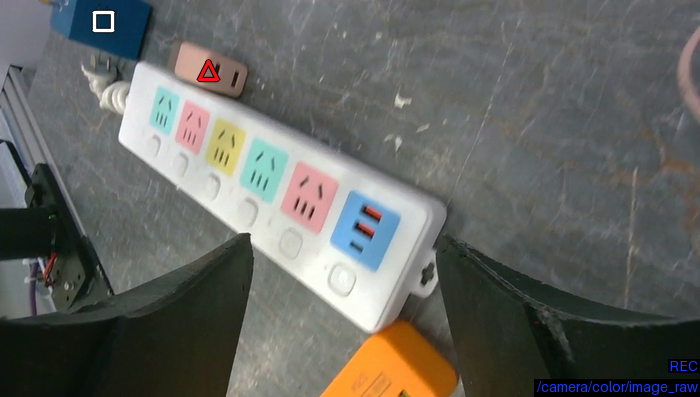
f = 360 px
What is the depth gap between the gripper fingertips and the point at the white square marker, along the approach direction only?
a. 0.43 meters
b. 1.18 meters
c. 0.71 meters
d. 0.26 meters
d
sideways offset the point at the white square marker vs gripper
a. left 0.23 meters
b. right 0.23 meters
a
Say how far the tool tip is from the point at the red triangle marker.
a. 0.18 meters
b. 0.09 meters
a
